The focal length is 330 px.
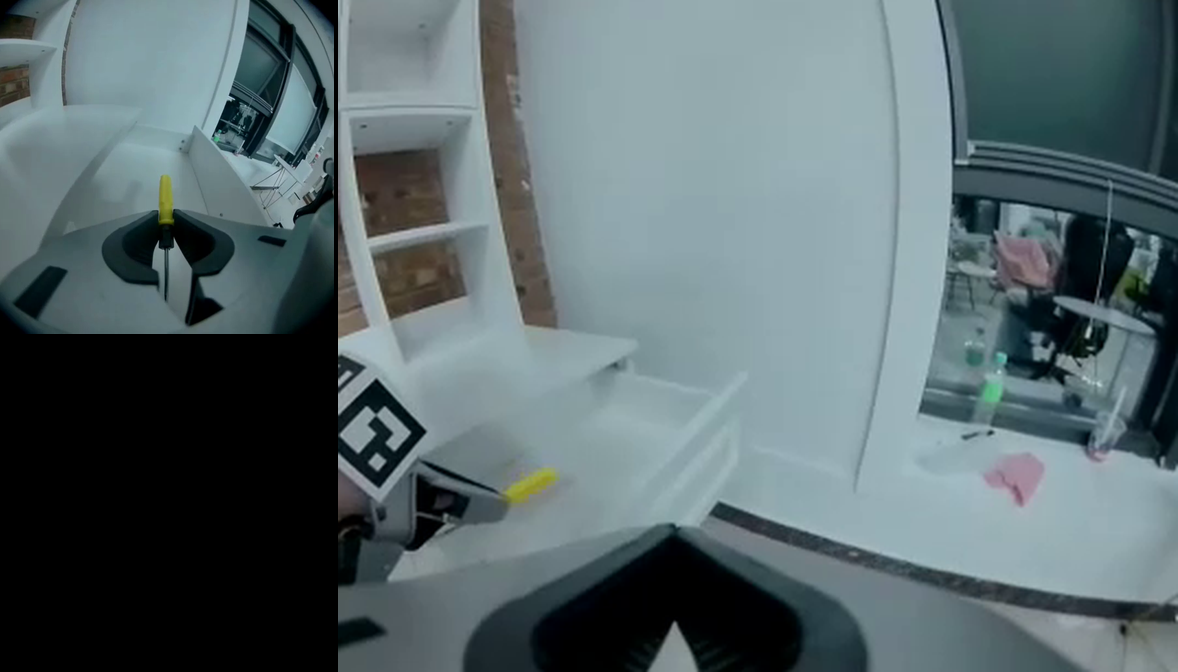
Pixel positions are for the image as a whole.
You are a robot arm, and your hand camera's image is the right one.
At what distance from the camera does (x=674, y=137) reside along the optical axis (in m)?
0.669

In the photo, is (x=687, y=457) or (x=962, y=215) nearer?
(x=687, y=457)

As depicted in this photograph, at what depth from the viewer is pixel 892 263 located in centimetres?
61.5

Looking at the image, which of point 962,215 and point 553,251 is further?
point 553,251

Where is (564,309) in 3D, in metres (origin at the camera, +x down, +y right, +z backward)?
(-0.102, -0.630, -0.977)

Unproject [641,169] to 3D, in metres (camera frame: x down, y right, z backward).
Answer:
(-0.401, -0.262, -0.722)

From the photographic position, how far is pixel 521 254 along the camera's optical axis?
0.878 metres

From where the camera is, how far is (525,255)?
2.933 feet

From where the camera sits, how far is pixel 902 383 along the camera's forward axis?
2.149 feet

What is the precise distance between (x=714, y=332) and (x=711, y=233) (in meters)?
0.232

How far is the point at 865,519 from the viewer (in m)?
0.756

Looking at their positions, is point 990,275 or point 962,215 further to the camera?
point 990,275

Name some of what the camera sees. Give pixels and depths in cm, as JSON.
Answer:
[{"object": "drawer", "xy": [646, 424], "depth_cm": 49.9}]

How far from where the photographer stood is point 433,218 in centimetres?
59.5

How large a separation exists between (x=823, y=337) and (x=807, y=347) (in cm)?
4.2

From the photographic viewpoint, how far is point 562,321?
1.002 m

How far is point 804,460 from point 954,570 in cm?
50.0

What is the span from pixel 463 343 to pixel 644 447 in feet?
1.460
